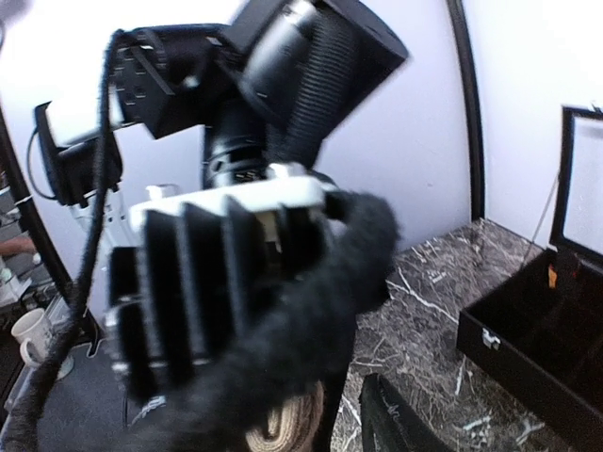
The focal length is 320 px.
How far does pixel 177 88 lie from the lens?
14.6cm

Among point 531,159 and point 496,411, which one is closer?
point 496,411

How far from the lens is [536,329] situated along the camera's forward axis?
0.336 metres

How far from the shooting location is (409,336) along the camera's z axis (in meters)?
0.474

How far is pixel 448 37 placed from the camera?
1.993ft

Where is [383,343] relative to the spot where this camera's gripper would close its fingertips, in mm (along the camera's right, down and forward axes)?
(145, 133, 384)

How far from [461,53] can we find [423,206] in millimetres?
391

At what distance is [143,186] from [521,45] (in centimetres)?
79.9

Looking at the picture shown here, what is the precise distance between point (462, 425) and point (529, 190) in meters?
0.534

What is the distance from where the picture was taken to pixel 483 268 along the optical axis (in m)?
0.568

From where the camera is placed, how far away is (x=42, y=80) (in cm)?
44.0

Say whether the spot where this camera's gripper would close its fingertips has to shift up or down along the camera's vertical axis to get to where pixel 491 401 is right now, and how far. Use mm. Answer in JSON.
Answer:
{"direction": "down", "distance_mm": 175}

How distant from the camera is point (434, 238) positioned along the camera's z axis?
71.5cm

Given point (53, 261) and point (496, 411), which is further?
point (53, 261)

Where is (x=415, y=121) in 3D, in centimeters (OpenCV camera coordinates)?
(27.6, -23.7, 66.1)

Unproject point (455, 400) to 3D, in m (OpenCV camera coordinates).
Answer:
(0.214, 0.228, 0.345)

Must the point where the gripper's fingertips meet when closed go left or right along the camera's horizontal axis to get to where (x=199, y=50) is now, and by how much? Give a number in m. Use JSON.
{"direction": "left", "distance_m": 0.051}

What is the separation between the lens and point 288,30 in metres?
0.109

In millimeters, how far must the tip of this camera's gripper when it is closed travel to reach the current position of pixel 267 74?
118

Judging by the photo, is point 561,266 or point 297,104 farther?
point 561,266

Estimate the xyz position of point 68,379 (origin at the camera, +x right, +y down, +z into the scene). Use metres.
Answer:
(-0.474, 0.322, 0.516)

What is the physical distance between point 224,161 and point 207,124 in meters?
0.033

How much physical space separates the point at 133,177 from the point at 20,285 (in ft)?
2.822

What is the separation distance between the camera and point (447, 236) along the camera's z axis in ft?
2.333

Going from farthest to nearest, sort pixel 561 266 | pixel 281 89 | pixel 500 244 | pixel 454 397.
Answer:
1. pixel 500 244
2. pixel 561 266
3. pixel 454 397
4. pixel 281 89

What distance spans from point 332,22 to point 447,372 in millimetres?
452

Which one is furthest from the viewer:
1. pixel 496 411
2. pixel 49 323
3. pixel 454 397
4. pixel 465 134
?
pixel 465 134
